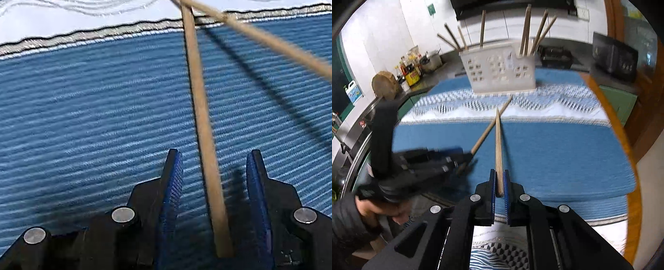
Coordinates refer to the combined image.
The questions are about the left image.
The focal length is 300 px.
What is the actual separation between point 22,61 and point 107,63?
52mm

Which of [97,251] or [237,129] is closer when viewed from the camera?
[97,251]

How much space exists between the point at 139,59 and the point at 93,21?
0.044 metres

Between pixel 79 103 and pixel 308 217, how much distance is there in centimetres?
12.0

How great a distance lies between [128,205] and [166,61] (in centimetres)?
10.2

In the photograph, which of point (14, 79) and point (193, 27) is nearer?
point (14, 79)

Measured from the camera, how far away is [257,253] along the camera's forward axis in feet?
0.413

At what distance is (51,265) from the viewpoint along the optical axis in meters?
0.074

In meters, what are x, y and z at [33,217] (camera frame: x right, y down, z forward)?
(-0.061, 0.039, 0.121)

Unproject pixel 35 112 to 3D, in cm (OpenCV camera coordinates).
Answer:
(-6.9, -1.0, 14.5)

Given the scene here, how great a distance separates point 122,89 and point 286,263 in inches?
4.76

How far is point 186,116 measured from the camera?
0.510ft

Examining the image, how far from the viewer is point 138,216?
0.086 meters

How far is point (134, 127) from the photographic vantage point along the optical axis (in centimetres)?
14.9

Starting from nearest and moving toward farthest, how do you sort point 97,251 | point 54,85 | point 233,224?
point 97,251, point 233,224, point 54,85

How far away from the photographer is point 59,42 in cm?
16.7

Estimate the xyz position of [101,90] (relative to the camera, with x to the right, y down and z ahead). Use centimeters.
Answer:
(-3.5, -2.3, 15.6)

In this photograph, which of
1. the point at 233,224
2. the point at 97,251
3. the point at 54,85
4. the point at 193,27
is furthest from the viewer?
the point at 193,27

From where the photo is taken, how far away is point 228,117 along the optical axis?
0.520 feet

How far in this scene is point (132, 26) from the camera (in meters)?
0.181

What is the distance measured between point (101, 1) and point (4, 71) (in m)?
0.084

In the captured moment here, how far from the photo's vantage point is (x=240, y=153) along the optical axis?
0.149m
